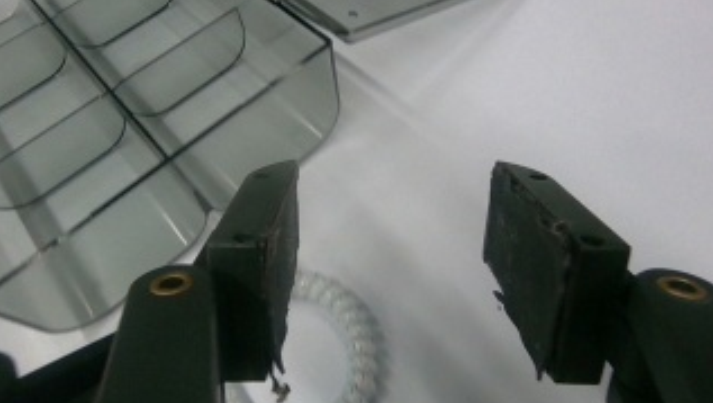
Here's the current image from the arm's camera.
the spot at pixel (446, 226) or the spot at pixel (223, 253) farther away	the spot at pixel (446, 226)
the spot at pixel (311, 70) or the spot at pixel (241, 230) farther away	the spot at pixel (311, 70)
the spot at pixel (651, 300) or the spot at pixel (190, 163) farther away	the spot at pixel (190, 163)
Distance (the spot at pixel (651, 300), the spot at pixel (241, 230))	5.9 cm
